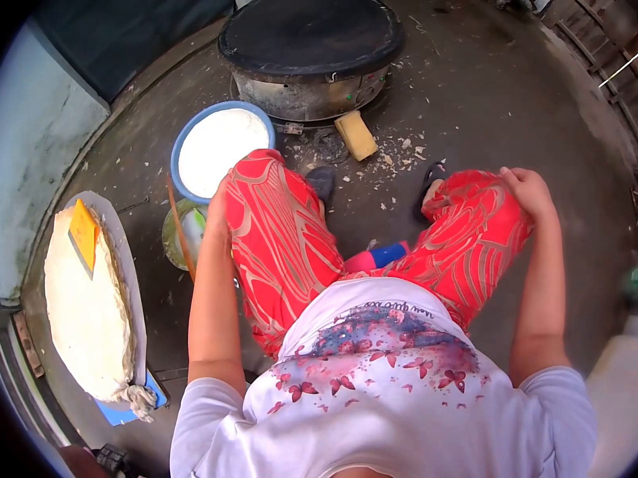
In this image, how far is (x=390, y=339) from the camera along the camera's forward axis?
0.811ft

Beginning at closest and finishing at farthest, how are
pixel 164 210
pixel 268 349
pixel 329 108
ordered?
pixel 268 349 → pixel 329 108 → pixel 164 210

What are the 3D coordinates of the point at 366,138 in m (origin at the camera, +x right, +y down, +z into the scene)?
(0.142, -0.308, 0.702)

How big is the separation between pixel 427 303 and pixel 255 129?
2.127ft

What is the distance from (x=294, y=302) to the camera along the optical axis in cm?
36.9

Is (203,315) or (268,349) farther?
(268,349)

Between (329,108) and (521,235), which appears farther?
(329,108)

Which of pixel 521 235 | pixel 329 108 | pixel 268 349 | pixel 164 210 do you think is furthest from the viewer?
pixel 164 210

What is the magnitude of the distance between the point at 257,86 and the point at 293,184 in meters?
0.478

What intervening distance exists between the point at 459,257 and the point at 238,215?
1.164ft

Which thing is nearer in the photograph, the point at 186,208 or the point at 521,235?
the point at 521,235

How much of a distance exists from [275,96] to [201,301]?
59.9 centimetres

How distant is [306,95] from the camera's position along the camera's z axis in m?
0.610

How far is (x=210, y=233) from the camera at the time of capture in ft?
1.157

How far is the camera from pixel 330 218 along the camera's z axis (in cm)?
76.9

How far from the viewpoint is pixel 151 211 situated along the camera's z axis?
77.8 centimetres

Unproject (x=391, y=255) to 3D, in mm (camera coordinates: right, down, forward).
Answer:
(171, 39, 561)

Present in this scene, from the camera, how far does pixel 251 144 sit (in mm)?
660

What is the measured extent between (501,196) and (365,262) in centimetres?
32.1

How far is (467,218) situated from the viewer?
37.8cm

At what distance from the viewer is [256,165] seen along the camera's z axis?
1.064 feet

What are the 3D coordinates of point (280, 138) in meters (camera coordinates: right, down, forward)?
(-0.141, -0.355, 0.812)

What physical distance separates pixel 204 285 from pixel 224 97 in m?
0.834
